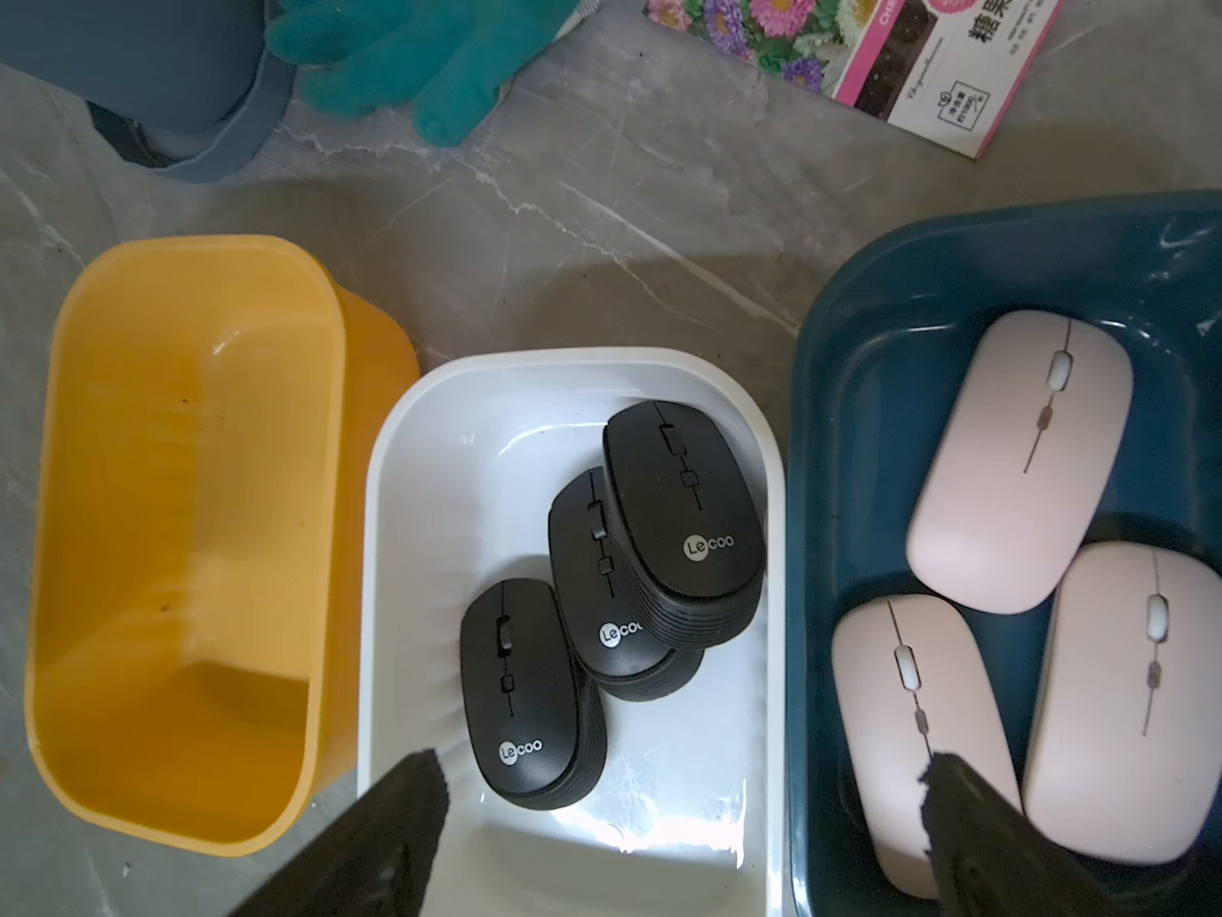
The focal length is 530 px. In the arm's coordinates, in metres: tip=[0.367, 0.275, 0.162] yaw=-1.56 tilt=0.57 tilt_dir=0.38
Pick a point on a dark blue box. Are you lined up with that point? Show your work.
Dark blue box: pixel (806, 494)
Going straight down, the gripper lands at: (731, 638)
Error right in the picture ~ 0.028 m
Error up in the picture ~ 0.051 m
Picture right, in the arm's axes = (cos(yaw), sin(yaw)) = (cos(-1.56), sin(-1.56)) = (0.011, -1.000)
Picture up, in the arm's axes = (-sin(yaw), cos(yaw)) = (1.000, 0.011)
Move = error right * picture right + error up * picture up = 0.028 * (0.011, -1.000) + 0.051 * (1.000, 0.011) = (0.051, -0.027) m
Goal = tip + move = (0.367, 0.275) + (0.051, -0.027) = (0.418, 0.248) m
Length of the move = sqrt(0.051**2 + (-0.027)**2) = 0.058 m
Lined up (within 0.02 m)? 0.058 >= 0.02, so no
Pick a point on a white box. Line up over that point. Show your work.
White box: pixel (379, 576)
Going straight down, the gripper lands at: (731, 638)
Error right in the picture ~ -0.137 m
Error up in the picture ~ 0.019 m
Picture right, in the arm's axes = (cos(yaw), sin(yaw)) = (cos(-1.56), sin(-1.56)) = (0.011, -1.000)
Picture up, in the arm's axes = (-sin(yaw), cos(yaw)) = (1.000, 0.011)
Move = error right * picture right + error up * picture up = -0.137 * (0.011, -1.000) + 0.019 * (1.000, 0.011) = (0.017, 0.137) m
Goal = tip + move = (0.367, 0.275) + (0.017, 0.137) = (0.384, 0.412) m
Length of the move = sqrt(0.017**2 + 0.137**2) = 0.138 m
Lined up before the move (within 0.02 m)? 0.138 >= 0.02, so no
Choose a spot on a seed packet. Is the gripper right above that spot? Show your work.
Seed packet: pixel (906, 66)
Going straight down, the gripper lands at: (731, 638)
Error right in the picture ~ 0.075 m
Error up in the picture ~ 0.231 m
Picture right, in the arm's axes = (cos(yaw), sin(yaw)) = (cos(-1.56), sin(-1.56)) = (0.011, -1.000)
Picture up, in the arm's axes = (-sin(yaw), cos(yaw)) = (1.000, 0.011)
Move = error right * picture right + error up * picture up = 0.075 * (0.011, -1.000) + 0.231 * (1.000, 0.011) = (0.232, -0.072) m
Goal = tip + move = (0.367, 0.275) + (0.232, -0.072) = (0.599, 0.203) m
Length of the move = sqrt(0.232**2 + (-0.072)**2) = 0.243 m
Lined up (within 0.02 m)? 0.243 >= 0.02, so no
